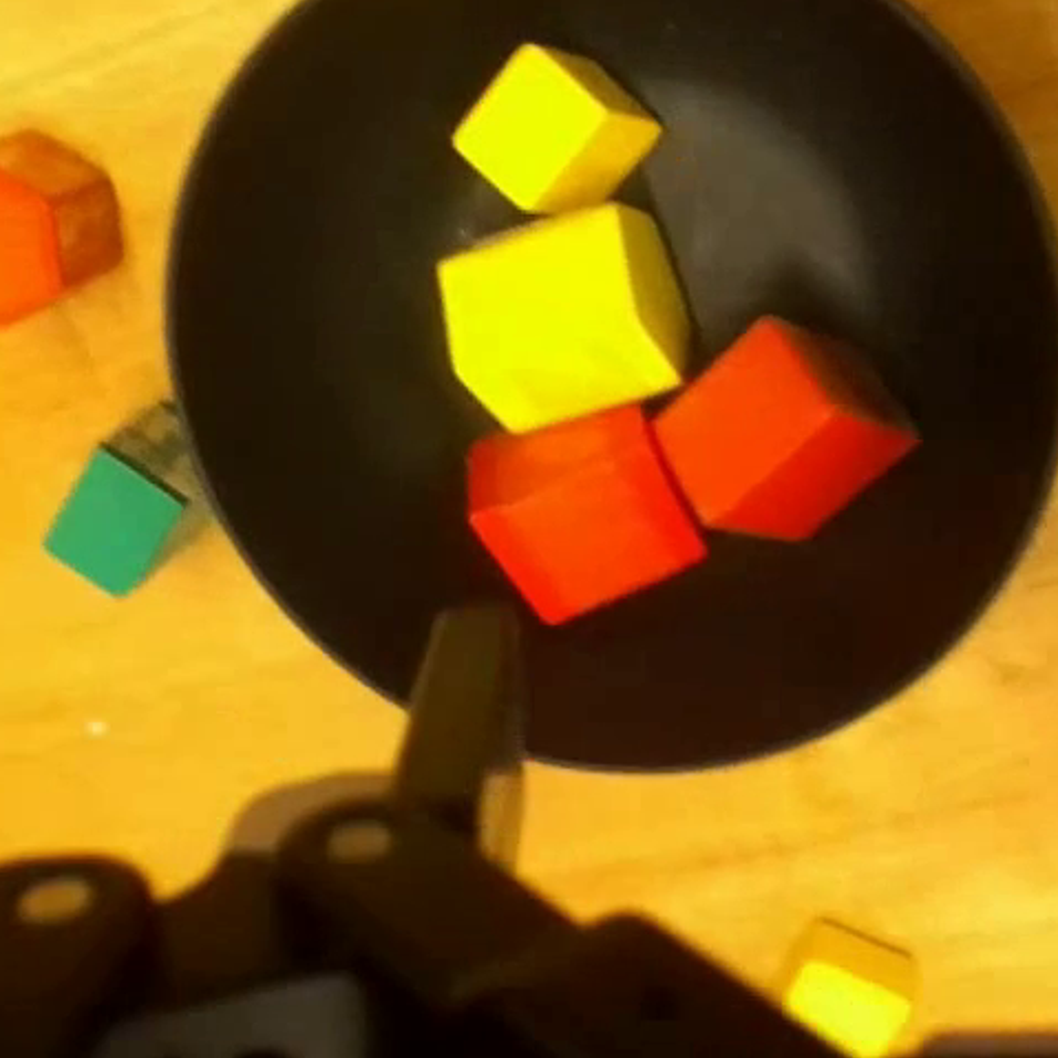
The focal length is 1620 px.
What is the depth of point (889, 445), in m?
0.338
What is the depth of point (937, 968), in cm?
42.3
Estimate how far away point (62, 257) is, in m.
0.350
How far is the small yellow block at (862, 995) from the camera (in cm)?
41.7
